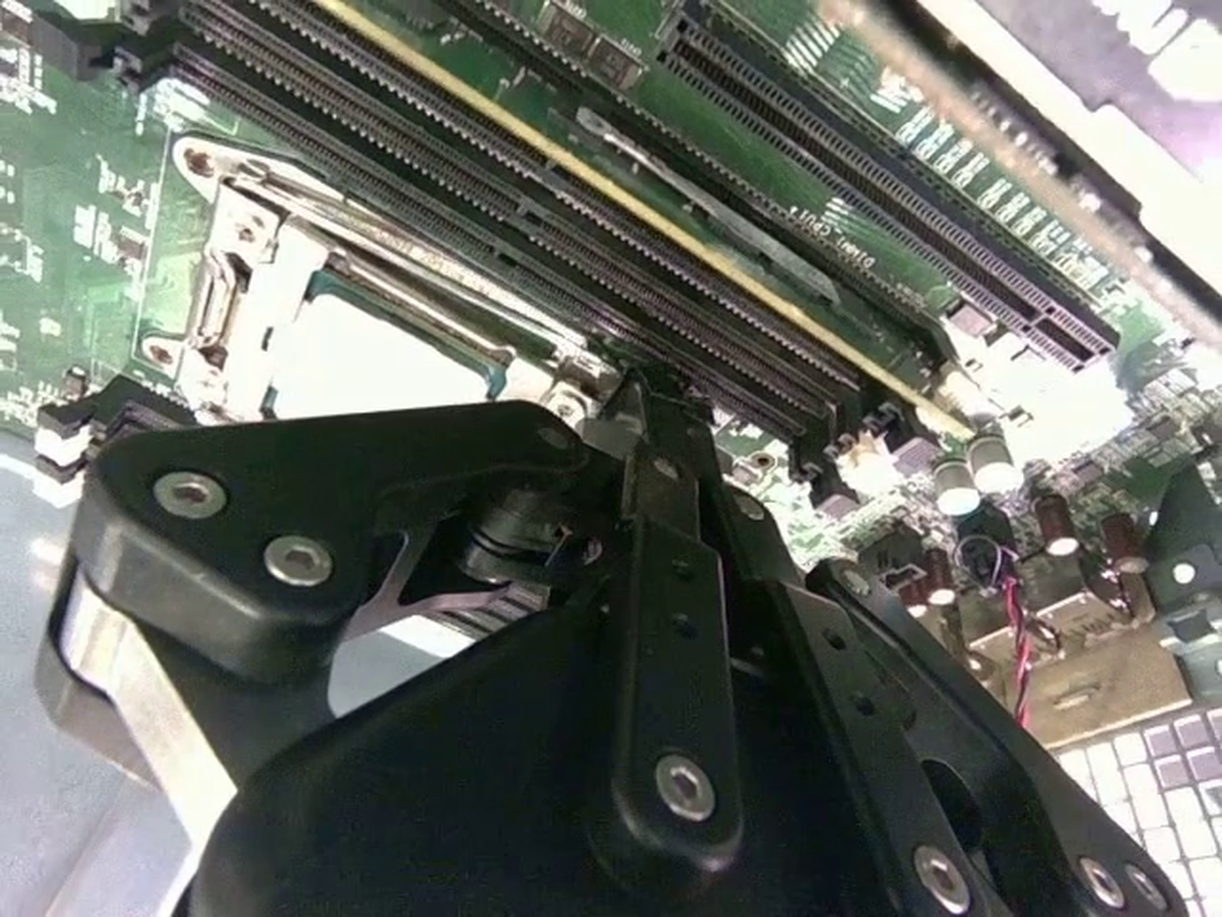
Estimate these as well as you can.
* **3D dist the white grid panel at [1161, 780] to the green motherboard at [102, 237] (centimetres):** 23.8
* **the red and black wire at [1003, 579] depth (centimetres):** 15.8
